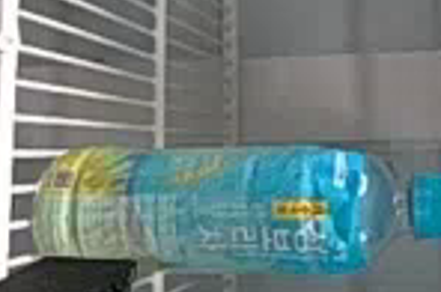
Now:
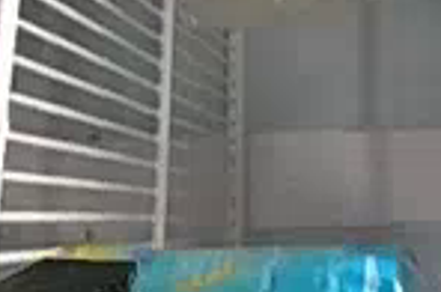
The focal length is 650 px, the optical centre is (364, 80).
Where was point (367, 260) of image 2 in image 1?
[338, 155]
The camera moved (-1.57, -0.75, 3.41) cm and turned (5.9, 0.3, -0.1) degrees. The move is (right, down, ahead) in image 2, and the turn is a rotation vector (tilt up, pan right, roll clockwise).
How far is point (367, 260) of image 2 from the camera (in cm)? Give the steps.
Match in image 1: (338, 155)
Lens distortion: small
With the camera's turn undone = (338, 155) rotated by (-5.9, -0.3, 0.1) degrees = (334, 224)
Disparity in y = 224 − 260 = -36 px
Pixels from centre = 224 − 80 = 144 px
Depth = (focal length × move down − pixels from centre × move ahead) ÷ disparity = (650 × (-0.75) − 144 × 3.41) ÷ (-36) = (-487.5 − 491.04) ÷ (-36) = -978.54 ÷ (-36) = 27.2 cm
